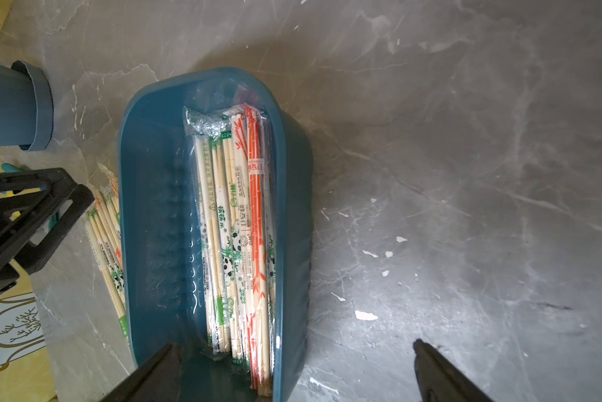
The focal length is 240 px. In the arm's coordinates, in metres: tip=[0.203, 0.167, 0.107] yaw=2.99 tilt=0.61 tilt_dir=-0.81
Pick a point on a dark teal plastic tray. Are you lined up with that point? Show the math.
Dark teal plastic tray: pixel (160, 236)
Where the gripper would land if lowered straight down: (354, 275)
Offset right in the picture ~ -0.175 m
Offset up in the picture ~ 0.017 m
Picture right, in the arm's axes = (cos(yaw), sin(yaw)) = (cos(2.99), sin(2.99)) = (-0.989, 0.151)
Picture up, in the arm's axes = (-sin(yaw), cos(yaw)) = (-0.151, -0.989)
Move = offset right * picture right + offset up * picture up = -0.175 * (-0.989, 0.151) + 0.017 * (-0.151, -0.989) = (0.171, -0.043) m
Target = tip + move = (0.203, 0.167) + (0.171, -0.043) = (0.374, 0.124) m
Length of the move = sqrt(0.171**2 + (-0.043)**2) = 0.176 m
Lined up (within 0.02 m)? 0.176 >= 0.02, so no
